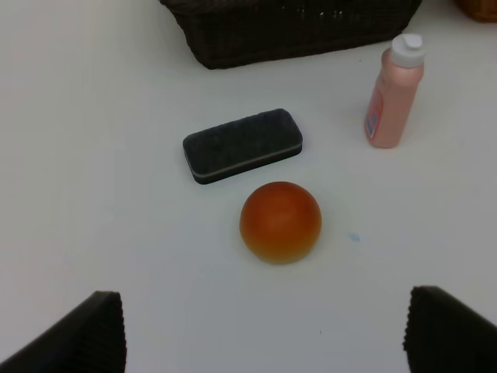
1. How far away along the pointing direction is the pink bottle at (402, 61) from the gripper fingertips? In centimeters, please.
About 28.9 centimeters
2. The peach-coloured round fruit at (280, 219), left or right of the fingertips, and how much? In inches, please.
Right by 0.8 inches
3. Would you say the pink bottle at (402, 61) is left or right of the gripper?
Right
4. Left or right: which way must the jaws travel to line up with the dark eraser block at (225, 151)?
Left
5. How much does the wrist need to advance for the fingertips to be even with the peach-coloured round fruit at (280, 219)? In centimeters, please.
About 22.9 centimeters
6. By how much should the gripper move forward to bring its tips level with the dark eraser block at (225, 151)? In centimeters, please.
About 32.1 centimeters
